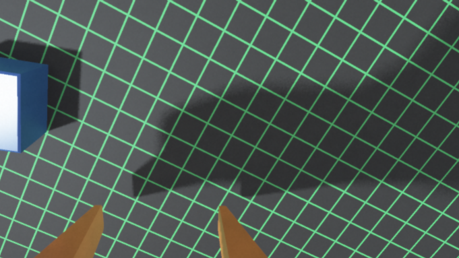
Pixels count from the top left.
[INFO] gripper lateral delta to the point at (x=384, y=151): Right by 3.6 inches.
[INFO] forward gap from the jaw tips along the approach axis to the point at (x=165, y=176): 0.8 inches.
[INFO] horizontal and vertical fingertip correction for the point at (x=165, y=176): Right by 0.0 inches, up by 0.3 inches.
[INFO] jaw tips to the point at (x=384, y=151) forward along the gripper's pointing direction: 0.8 inches.
